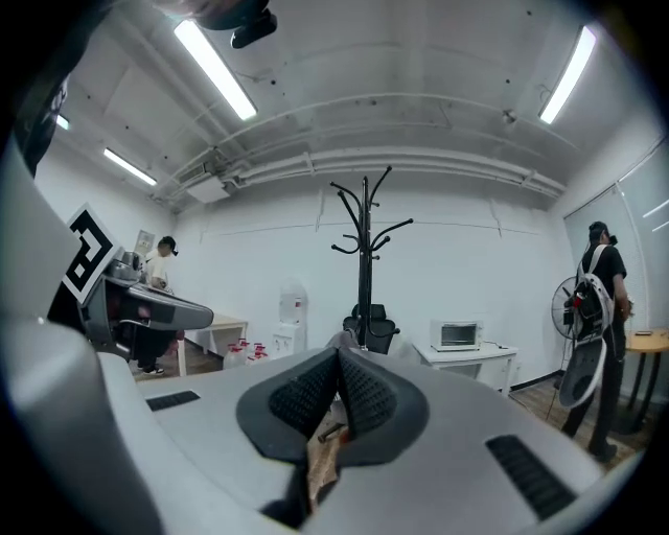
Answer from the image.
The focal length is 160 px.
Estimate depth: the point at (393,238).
Approximately 188.9 centimeters.

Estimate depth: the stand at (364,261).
Approximately 62.9 centimeters.

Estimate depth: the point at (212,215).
Approximately 289.8 centimeters.

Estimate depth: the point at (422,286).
Approximately 168.5 centimeters.

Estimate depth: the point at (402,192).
Approximately 199.9 centimeters.

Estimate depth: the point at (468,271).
Approximately 157.4 centimeters.

